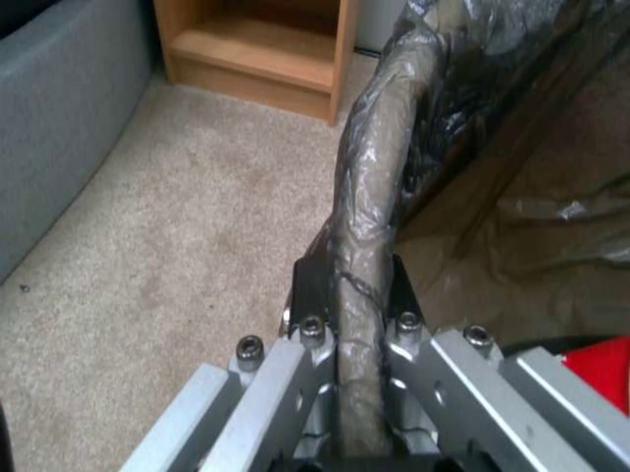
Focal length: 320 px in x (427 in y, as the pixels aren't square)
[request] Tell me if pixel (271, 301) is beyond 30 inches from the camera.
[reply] No
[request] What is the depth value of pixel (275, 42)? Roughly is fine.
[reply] 31 inches
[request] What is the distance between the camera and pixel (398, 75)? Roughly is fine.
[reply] 5 inches
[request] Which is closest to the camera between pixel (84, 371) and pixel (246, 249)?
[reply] Pixel (84, 371)
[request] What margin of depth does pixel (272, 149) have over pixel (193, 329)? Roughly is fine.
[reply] 9 inches
